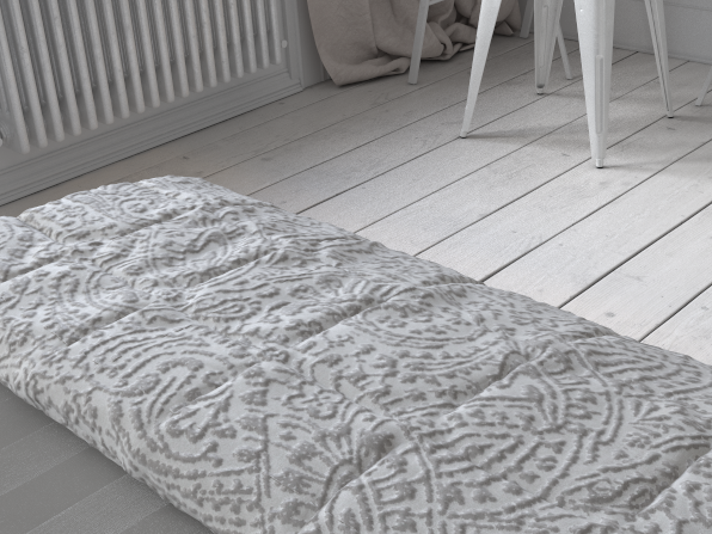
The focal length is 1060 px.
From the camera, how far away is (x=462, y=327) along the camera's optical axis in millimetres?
808

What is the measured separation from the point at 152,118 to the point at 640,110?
4.33 ft

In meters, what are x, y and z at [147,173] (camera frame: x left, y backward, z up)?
(0.53, -2.68, 0.24)

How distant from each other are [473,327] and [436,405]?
12 centimetres

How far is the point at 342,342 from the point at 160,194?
39 cm

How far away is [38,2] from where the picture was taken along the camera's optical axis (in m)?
2.37

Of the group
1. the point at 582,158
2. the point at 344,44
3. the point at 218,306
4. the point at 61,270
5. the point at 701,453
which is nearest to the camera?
the point at 701,453

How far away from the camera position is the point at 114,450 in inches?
28.9

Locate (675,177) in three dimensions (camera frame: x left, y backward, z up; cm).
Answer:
(-74, -247, 21)

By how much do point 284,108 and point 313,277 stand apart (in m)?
2.22

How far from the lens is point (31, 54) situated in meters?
2.44

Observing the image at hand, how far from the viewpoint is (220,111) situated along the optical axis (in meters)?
2.99

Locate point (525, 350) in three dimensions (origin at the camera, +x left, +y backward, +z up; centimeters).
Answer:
(-12, -77, -6)

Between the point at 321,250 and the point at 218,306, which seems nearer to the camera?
the point at 218,306

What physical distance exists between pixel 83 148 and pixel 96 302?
6.33 feet

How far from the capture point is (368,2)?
3.11 metres

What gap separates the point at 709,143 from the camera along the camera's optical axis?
8.64 ft

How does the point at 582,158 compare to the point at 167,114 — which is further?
the point at 167,114

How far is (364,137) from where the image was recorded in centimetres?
281

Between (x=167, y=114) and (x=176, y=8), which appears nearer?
(x=176, y=8)

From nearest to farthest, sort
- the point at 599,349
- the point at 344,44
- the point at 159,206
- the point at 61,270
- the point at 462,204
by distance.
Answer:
the point at 599,349 < the point at 61,270 < the point at 159,206 < the point at 462,204 < the point at 344,44

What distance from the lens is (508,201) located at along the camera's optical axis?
241 centimetres

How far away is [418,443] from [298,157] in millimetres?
2095
